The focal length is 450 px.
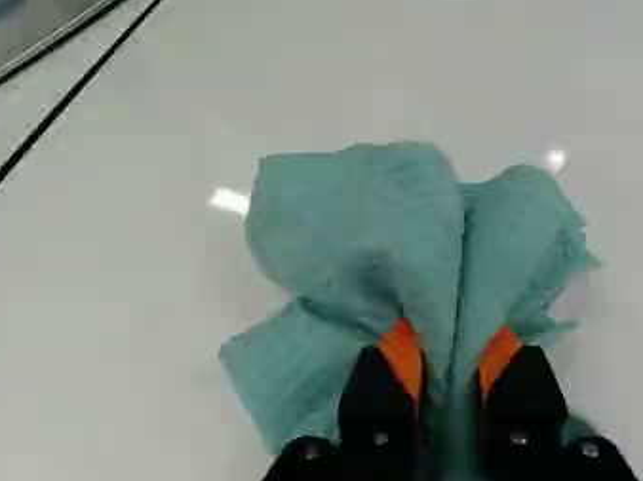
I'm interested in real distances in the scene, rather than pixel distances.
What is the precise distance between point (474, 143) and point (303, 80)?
105mm

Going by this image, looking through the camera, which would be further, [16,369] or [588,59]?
[588,59]

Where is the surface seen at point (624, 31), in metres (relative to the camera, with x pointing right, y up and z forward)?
(0.189, 0.136, 0.255)

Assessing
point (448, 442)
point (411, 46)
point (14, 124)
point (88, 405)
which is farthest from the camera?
point (14, 124)

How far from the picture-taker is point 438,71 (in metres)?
0.263

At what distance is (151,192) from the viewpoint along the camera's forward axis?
9.98 inches

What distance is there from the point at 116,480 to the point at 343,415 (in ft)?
0.353

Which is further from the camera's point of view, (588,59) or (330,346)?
(588,59)

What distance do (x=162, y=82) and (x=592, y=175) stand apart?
0.244 metres

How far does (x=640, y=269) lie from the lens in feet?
0.589

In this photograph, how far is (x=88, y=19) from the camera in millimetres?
417

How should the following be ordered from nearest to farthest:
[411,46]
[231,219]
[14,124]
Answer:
[231,219] < [411,46] < [14,124]

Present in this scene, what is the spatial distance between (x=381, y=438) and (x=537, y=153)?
17.2 centimetres

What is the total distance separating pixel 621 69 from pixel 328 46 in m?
0.177

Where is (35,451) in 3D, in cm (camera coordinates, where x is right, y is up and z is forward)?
(-10.1, -7.8, 19.5)

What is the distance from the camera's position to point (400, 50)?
0.277 m

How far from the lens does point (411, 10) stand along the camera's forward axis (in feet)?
0.964

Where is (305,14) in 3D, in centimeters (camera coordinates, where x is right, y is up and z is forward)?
(-0.8, 14.3, 30.6)

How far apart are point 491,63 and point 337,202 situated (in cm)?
16.0

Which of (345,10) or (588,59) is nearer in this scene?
(588,59)

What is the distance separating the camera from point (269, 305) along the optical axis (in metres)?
0.207

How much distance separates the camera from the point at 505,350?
0.124m

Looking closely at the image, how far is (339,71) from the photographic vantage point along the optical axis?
27.5cm
